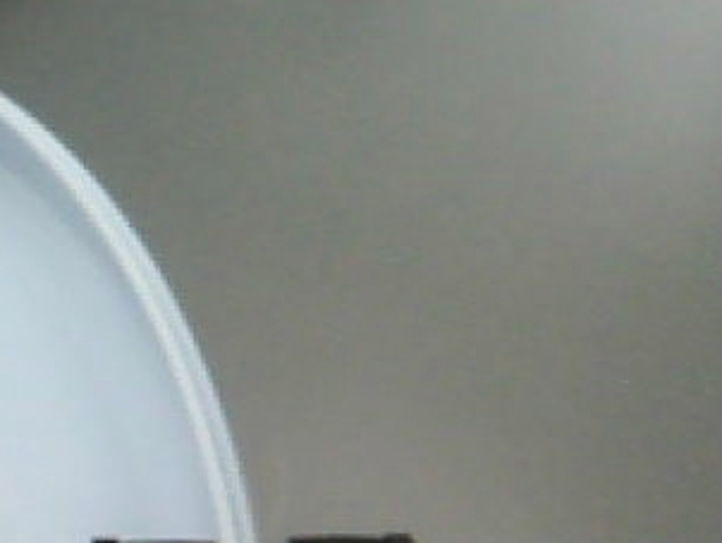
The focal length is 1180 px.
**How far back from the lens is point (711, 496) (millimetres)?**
1310 millimetres

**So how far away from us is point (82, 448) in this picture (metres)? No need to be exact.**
0.14 metres

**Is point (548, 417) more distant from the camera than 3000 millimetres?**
nope

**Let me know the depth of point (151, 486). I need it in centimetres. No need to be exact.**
14 centimetres

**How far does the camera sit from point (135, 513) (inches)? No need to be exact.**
5 inches

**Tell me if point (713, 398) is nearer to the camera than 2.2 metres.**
yep

